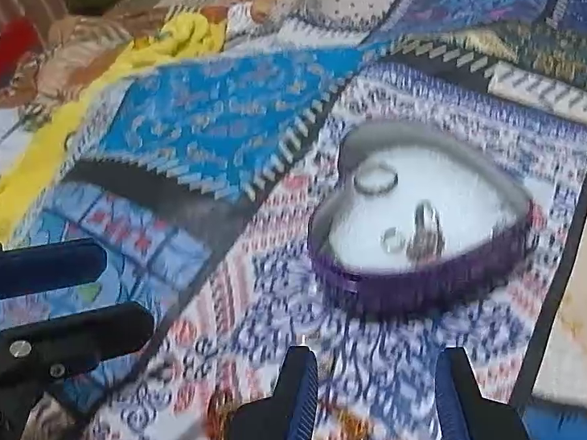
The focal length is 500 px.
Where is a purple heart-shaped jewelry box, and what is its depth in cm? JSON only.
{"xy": [441, 281], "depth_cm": 20.4}
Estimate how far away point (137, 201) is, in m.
0.28
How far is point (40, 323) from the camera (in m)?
0.13
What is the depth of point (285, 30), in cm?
57.7
